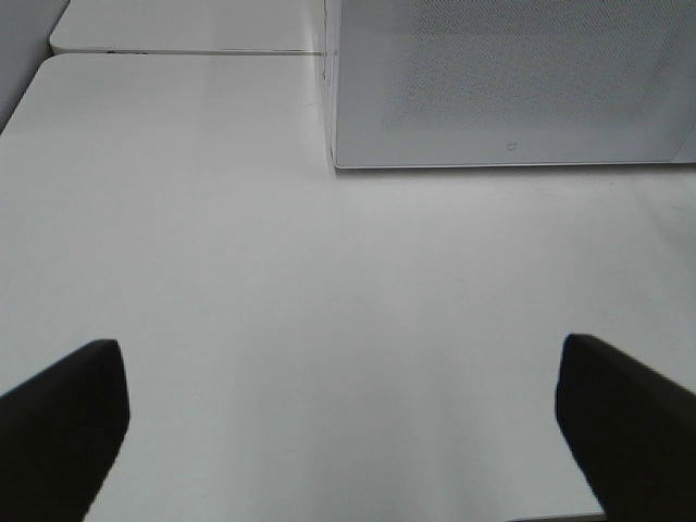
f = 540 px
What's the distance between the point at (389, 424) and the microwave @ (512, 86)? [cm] 30.4 cm.
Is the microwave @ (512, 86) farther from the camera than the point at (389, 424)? Yes.
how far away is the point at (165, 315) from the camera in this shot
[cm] 42.4 cm.
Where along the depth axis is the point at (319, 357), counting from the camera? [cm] 40.0 cm.
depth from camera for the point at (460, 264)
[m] 0.460 m.
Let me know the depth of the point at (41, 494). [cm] 8.9 cm.
